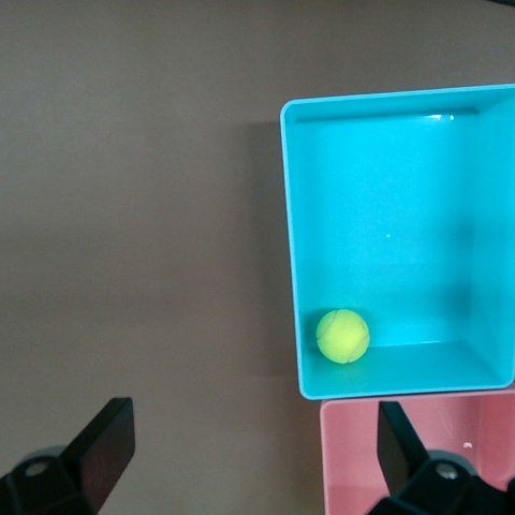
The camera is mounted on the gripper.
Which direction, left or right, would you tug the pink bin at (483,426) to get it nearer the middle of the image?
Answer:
left
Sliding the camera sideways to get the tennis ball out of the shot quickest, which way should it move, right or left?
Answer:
left
